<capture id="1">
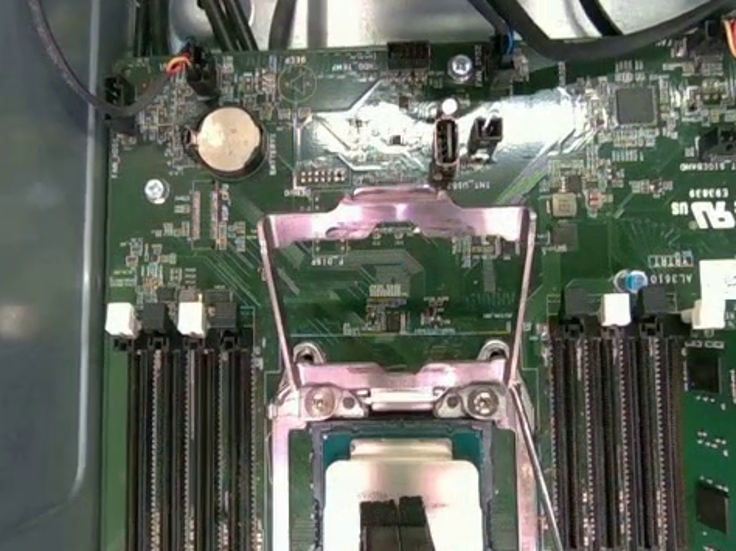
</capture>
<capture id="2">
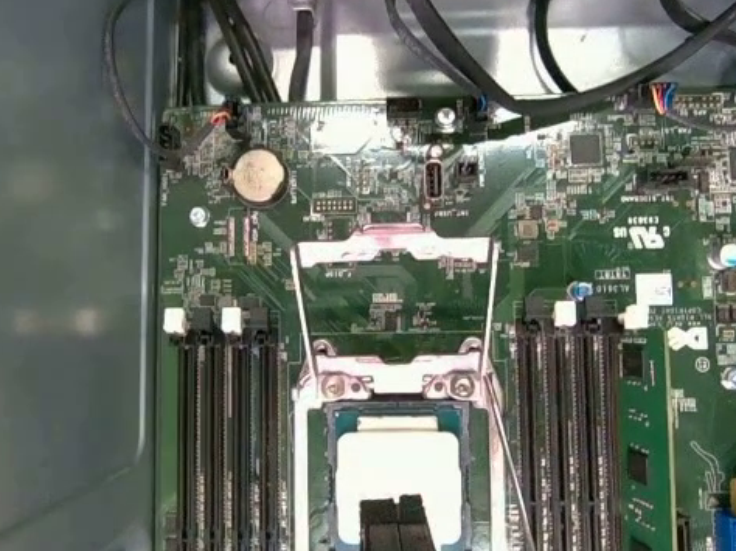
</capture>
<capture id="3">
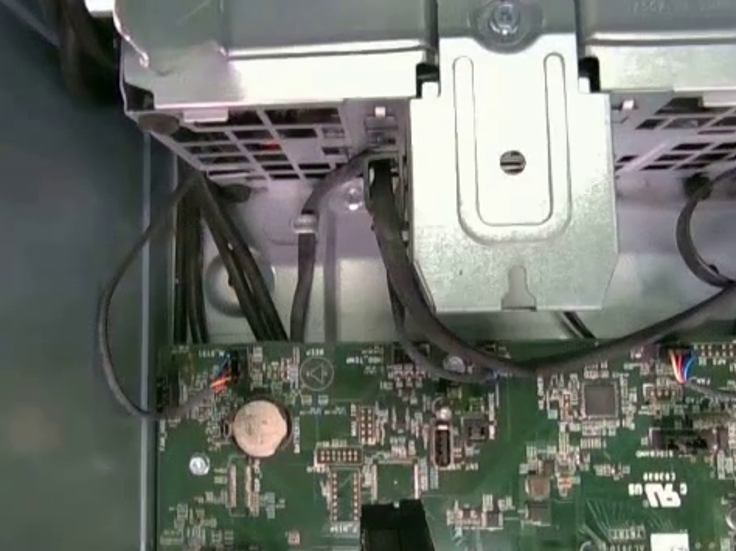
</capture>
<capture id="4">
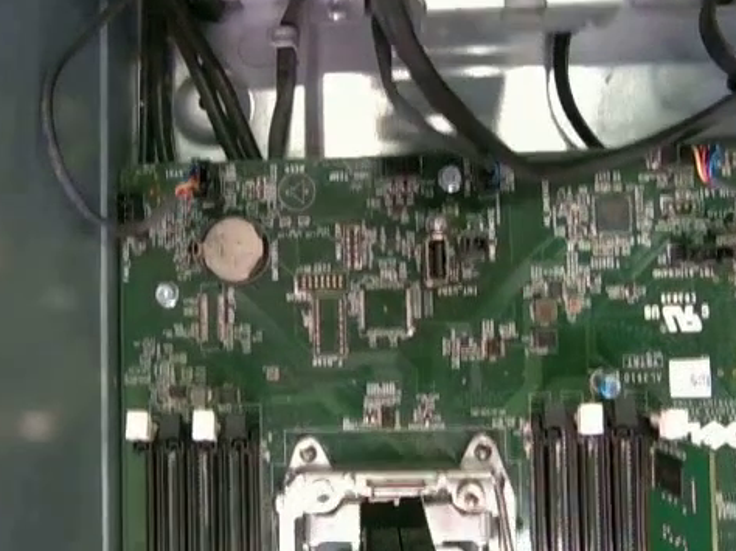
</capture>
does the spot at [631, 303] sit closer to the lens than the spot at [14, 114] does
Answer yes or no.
No.
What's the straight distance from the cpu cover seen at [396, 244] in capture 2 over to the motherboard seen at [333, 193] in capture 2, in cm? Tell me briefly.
About 3.1 cm apart.
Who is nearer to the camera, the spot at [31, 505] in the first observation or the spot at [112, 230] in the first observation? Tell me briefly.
The spot at [31, 505] in the first observation.
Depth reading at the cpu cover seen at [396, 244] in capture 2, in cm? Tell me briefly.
23.0 cm, roughly.
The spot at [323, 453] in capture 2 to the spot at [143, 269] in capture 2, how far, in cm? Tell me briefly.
Close to 9.5 cm.
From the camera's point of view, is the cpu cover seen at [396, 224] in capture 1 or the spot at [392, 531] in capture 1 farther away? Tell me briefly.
the cpu cover seen at [396, 224] in capture 1
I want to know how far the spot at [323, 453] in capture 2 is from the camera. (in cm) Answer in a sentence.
It's about 22.3 cm away.
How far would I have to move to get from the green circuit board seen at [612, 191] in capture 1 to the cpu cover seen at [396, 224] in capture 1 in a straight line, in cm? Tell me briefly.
Roughly 6.5 cm in a straight line.
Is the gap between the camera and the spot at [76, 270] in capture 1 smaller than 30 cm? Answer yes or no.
Yes.
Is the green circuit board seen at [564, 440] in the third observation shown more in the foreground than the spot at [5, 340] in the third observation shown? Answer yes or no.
No.
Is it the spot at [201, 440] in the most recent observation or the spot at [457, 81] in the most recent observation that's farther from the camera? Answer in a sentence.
It's the spot at [457, 81] in the most recent observation.
